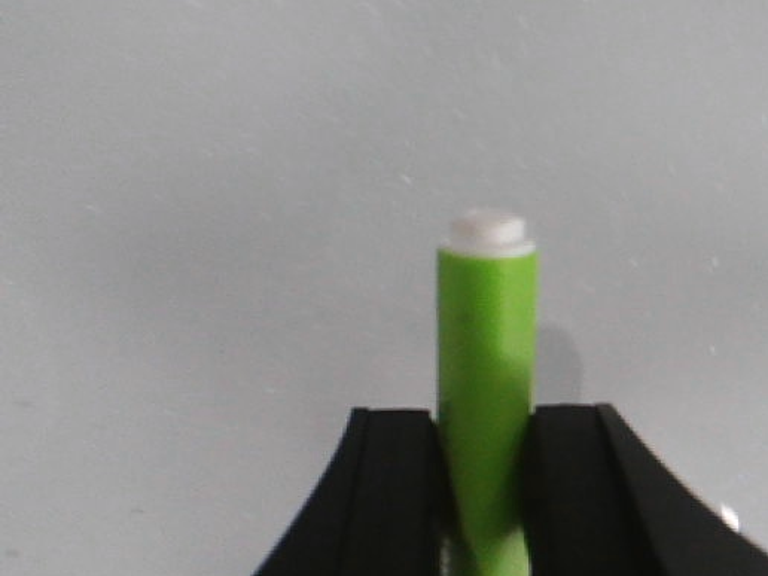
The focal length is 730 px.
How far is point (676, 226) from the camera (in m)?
0.14
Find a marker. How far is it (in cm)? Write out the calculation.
Pixel: (484, 418)
Edges: (439, 427), (526, 427)
Span in pixels = 526 - 439 = 87 px
Physical span ~ 1.3 cm
Distance = focal length * physical span / span in pixels = 730 * 1.3 / 87 = 10.9 cm
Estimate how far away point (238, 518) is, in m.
0.16
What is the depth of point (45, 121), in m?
0.15
